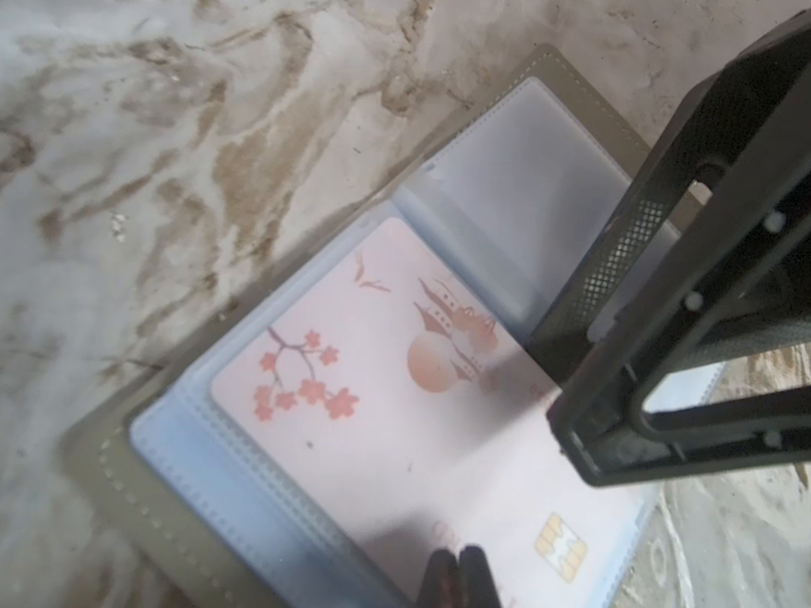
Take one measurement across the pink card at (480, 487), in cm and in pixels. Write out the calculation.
Physical size ≈ 8.6 cm
Endpoints: (298, 300), (591, 600)
Apparent size = sqrt((591 - 298)^2 + (600 - 300)^2) = 419 px
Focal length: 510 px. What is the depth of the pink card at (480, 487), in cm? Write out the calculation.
Distance = focal length * physical size / apparent size = 510 * 8.6 / 419 = 10.5 cm
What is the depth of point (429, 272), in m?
0.12
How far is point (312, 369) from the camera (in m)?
0.10
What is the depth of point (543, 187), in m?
0.15
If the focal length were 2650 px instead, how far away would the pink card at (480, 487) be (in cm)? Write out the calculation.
Distance = focal length * physical size / apparent size = 2650 * 8.6 / 419 = 54.4 cm
